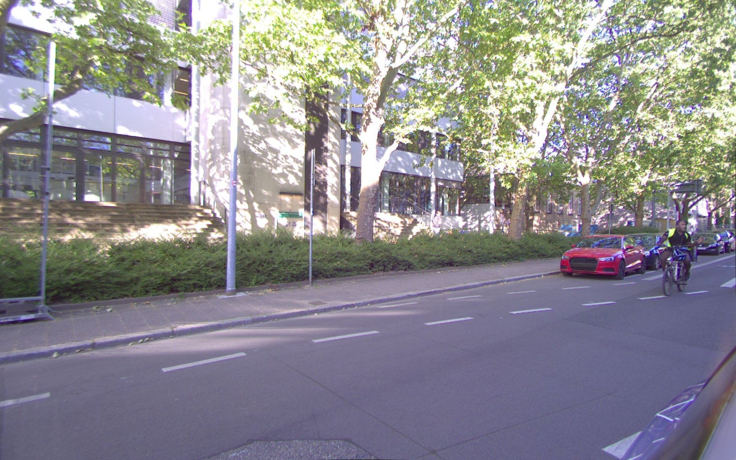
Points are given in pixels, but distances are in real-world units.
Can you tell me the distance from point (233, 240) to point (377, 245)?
4316 mm

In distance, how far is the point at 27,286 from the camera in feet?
20.2

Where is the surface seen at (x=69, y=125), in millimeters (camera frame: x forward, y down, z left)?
(16570, -4185, 12760)

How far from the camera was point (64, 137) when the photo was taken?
18.5 metres

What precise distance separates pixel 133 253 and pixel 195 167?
926cm

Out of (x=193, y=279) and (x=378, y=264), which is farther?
(x=378, y=264)

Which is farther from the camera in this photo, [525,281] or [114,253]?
[525,281]

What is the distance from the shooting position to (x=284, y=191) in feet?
58.2

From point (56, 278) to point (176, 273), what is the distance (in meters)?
1.87

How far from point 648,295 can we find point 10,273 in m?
12.4

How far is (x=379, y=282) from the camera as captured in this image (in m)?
9.81

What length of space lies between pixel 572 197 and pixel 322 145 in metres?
38.4

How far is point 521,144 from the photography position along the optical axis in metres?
15.6

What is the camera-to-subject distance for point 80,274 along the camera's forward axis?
259 inches

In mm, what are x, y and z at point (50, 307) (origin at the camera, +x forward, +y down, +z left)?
(6178, 1279, 5069)

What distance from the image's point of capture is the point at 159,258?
7.86m

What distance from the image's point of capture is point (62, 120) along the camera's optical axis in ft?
53.9

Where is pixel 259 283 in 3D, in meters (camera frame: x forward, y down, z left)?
(8.61, 1.27, 2.35)

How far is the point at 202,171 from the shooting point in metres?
17.1

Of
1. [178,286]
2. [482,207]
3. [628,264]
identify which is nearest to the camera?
[178,286]

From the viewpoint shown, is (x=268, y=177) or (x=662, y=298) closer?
(x=662, y=298)

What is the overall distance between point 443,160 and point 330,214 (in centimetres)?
1654

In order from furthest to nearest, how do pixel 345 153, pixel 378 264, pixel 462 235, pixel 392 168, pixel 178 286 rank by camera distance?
pixel 392 168 → pixel 345 153 → pixel 462 235 → pixel 378 264 → pixel 178 286
